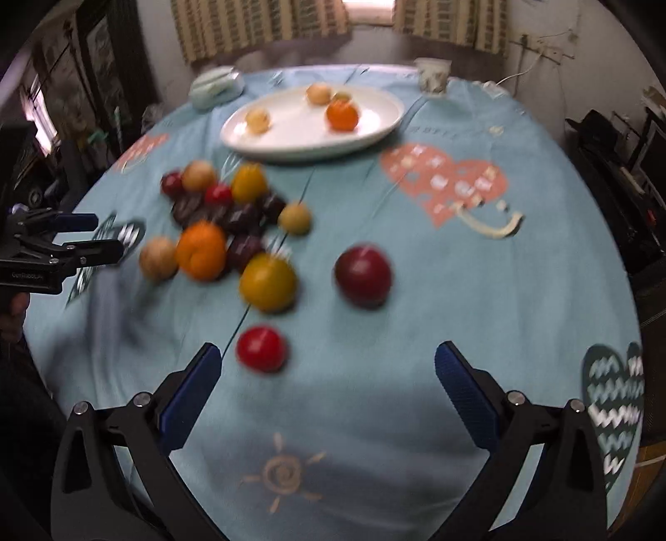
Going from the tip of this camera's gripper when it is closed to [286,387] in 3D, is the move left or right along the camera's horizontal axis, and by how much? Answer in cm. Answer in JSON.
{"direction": "left", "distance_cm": 2.8}

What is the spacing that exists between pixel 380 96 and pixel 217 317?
37.8cm

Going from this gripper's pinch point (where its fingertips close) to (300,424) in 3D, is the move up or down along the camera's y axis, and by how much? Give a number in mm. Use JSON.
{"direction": "down", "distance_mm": 54}

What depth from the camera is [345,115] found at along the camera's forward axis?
27.6 centimetres

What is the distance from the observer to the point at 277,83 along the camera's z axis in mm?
492

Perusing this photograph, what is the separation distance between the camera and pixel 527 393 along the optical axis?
12.0cm

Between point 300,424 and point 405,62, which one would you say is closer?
point 300,424

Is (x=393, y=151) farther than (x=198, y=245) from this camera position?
Yes

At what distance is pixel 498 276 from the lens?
0.17 metres

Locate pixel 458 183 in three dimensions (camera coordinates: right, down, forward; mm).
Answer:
(136, -94, 236)

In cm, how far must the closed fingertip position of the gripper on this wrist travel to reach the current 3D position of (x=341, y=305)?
4.9

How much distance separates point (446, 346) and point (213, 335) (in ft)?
0.50

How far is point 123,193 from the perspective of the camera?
0.30 meters

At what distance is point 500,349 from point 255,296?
169mm

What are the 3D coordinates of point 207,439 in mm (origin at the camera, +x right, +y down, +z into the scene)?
(-79, 108, 125)

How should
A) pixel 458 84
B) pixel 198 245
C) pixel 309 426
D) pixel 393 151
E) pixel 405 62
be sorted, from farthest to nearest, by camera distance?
pixel 405 62
pixel 458 84
pixel 393 151
pixel 198 245
pixel 309 426

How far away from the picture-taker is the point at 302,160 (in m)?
0.27

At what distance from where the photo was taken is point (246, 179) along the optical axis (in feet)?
0.71

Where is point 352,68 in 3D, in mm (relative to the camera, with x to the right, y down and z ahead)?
(59, -529, 511)

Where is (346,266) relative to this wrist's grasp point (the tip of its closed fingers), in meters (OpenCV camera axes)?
(0.009, -0.040, 0.028)

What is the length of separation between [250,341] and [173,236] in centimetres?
16.6

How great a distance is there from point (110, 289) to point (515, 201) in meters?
0.45

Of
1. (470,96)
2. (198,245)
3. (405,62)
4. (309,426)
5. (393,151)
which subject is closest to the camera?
(309,426)

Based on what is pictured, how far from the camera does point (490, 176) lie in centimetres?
24.0

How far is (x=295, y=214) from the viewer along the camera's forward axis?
0.20 m

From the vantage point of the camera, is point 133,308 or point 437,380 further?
point 133,308

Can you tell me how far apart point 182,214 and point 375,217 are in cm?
19.1
